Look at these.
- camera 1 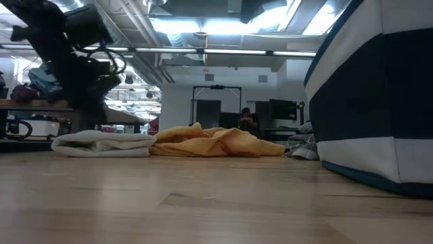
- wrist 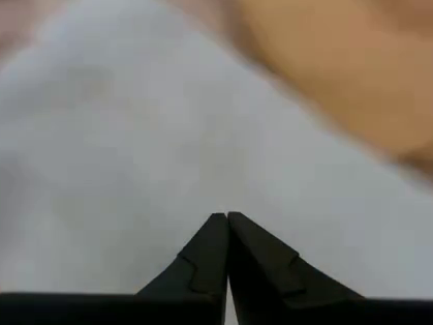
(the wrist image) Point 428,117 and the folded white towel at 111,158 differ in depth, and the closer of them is the folded white towel at 111,158.
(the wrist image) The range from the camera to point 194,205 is 17.6 cm.
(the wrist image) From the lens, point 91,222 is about 16.6 cm away.
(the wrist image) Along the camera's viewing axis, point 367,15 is 24.5 cm out.
